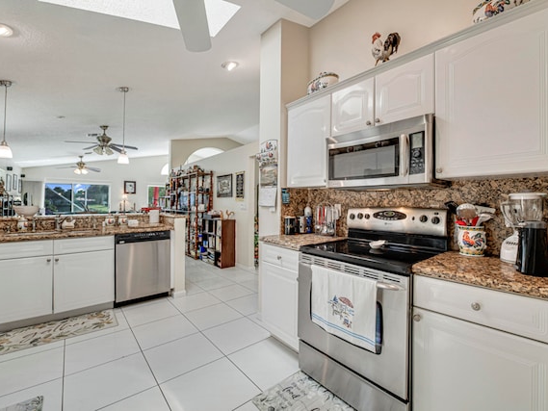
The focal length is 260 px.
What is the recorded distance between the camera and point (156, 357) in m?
2.15

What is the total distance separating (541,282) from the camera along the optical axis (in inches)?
40.8

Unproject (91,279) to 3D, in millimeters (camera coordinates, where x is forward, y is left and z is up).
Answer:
(2960, 1992, -815)

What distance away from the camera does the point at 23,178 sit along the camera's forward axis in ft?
30.4

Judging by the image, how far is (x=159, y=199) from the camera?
34.5 ft

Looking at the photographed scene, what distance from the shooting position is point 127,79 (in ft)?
11.4

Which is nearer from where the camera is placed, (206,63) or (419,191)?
(419,191)

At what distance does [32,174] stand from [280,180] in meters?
10.9

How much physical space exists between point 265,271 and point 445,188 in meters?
1.57

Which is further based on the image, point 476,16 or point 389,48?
point 389,48

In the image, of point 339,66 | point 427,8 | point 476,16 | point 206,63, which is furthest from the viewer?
point 206,63

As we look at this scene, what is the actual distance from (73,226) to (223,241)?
7.65 feet

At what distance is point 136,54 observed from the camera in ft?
9.49

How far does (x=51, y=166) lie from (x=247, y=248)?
9.06 m

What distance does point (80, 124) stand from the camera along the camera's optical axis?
5248 mm

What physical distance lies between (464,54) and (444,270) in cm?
119

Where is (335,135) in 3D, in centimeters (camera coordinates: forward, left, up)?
(211, -50, 57)

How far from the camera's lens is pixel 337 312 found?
1.59 m

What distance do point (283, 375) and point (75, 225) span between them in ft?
10.3

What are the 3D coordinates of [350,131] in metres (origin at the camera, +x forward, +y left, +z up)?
(2.02, -0.59, 0.57)

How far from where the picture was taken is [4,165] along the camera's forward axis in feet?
24.4

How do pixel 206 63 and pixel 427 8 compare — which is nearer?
pixel 427 8

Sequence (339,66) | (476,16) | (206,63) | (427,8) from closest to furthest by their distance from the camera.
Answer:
(476,16), (427,8), (339,66), (206,63)
